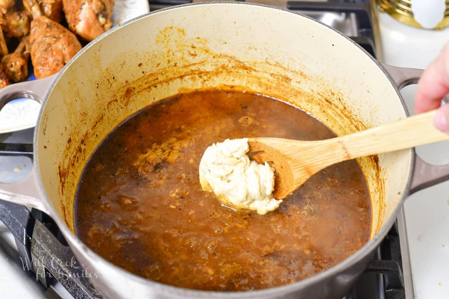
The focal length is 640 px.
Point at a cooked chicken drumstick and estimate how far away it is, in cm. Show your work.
Position in the image: (51, 46)
Endpoints: (51, 19), (51, 74)
Size in the image = 74 - 19 = 55 px
Physical size ≈ 4.9 cm
Distance = focal length · physical size / size in the image = 640 · 4.9 / 55 = 57.0 cm
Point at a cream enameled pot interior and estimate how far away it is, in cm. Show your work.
Position in the image: (217, 65)
Endpoints: (52, 89), (389, 81)
Size in the image = √((389 - 52)² + (89 - 81)²) = 337 px
Physical size ≈ 28.2 cm
Distance = focal length · physical size / size in the image = 640 · 28.2 / 337 = 53.6 cm
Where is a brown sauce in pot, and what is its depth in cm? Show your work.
Position in the image: (191, 221)
Endpoints: (79, 183), (368, 217)
Size in the image = √((368 - 79)² + (217 - 183)²) = 291 px
Physical size ≈ 22.9 cm
Distance = focal length · physical size / size in the image = 640 · 22.9 / 291 = 50.4 cm
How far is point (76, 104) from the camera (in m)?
0.51
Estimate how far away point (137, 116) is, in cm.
56.5
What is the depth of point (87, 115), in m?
0.53
